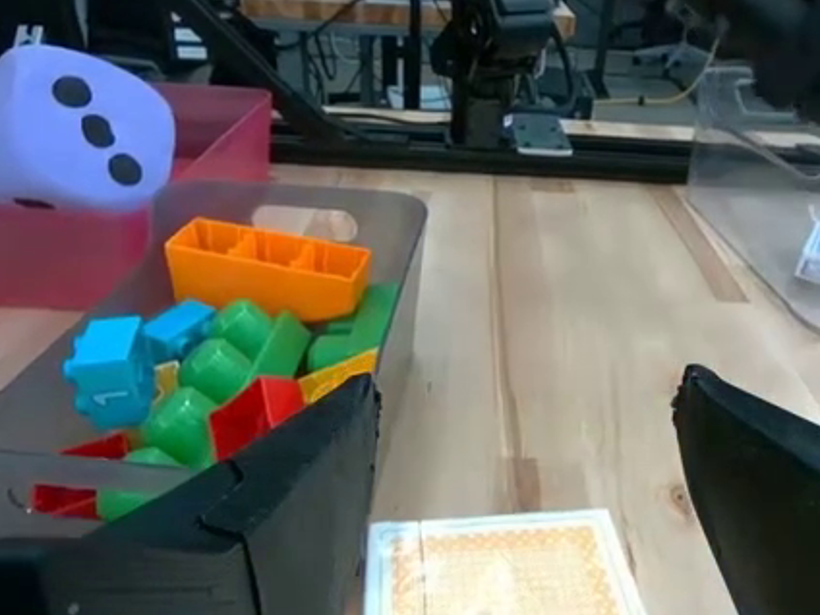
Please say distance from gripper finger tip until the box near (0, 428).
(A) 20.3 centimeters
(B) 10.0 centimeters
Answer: A
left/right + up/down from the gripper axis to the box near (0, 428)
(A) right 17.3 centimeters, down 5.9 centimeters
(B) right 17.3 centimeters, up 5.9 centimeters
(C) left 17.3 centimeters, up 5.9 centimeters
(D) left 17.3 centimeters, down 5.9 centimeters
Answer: D
